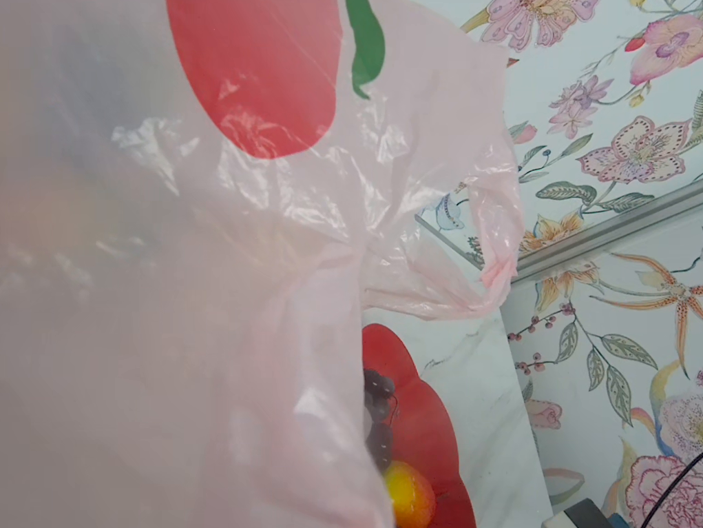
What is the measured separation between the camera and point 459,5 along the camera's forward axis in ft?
1.641

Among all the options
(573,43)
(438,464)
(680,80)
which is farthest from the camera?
(680,80)

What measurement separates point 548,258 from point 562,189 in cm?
16.6

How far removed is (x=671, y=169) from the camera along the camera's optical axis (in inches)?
29.27

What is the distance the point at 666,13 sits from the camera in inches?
20.72

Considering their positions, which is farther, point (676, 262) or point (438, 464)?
point (676, 262)

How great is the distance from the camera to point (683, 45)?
56.2 cm

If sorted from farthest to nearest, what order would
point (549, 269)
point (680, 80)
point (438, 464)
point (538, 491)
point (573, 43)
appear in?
point (549, 269), point (538, 491), point (680, 80), point (573, 43), point (438, 464)

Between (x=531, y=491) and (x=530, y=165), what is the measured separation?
0.453 meters

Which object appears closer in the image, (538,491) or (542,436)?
(538,491)

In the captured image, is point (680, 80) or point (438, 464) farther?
point (680, 80)

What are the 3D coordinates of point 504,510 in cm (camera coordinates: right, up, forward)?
(19.0, -28.6, 58.4)

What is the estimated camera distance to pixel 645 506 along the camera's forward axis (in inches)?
27.60

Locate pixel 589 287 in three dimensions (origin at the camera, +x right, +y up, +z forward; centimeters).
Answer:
(43.8, -4.0, 85.3)

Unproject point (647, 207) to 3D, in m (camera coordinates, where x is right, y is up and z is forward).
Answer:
(0.519, 0.093, 0.808)

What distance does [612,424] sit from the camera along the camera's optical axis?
0.761 m

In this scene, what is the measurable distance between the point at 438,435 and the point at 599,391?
49.3cm

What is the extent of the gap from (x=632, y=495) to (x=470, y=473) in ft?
1.137

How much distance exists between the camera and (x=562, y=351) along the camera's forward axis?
848mm

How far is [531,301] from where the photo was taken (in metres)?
0.917

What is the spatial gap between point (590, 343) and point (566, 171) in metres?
0.293

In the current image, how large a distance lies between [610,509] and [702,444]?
0.163 meters

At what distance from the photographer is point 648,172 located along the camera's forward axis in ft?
2.444
